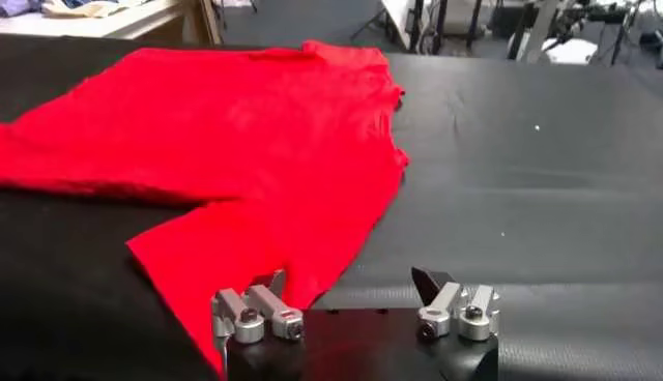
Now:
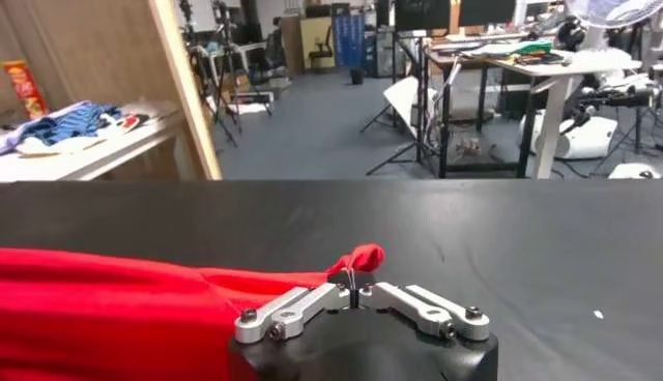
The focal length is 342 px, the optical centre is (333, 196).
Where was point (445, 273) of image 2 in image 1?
[451, 106]
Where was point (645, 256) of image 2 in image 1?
[581, 103]
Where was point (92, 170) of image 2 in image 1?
[120, 36]
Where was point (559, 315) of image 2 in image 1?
[521, 127]
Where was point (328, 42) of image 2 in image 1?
out of view
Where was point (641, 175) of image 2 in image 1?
hidden
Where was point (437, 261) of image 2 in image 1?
[445, 100]
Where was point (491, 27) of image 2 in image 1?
out of view
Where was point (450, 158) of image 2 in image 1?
hidden
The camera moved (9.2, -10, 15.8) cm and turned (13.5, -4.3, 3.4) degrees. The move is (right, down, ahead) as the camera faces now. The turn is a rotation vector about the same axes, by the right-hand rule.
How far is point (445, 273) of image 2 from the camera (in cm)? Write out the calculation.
Match in image 1: (451, 106)
Lens distortion: small
With the camera's turn undone = (451, 106) rotated by (-13.5, 4.3, -3.4) degrees = (473, 180)
Disparity in y = 180 - 273 = -93 px
Pixels from centre = 180 - 196 = -16 px
Depth = (focal length * move down - pixels from centre * move ahead) / disparity = (342 * (-10) - (-16) * 15.8) / (-93) = (-3420 - (-252.8)) / (-93) = -3167.2 / (-93) = 34.1 cm
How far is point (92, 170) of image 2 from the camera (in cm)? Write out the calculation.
Match in image 1: (120, 36)
Lens distortion: small
With the camera's turn undone = (120, 36) rotated by (-13.5, 4.3, -3.4) degrees = (162, 141)
Disparity in x = 162 - 92 = 70 px
Pixels from centre = 162 - 333 = -171 px
Depth = (focal length * move right - pixels from centre * move ahead) / disparity = (342 * 9.2 - (-171) * 15.8) / 70 = (3146.4 - (-2701.8)) / 70 = 5848.2 / 70 = 83.5 cm
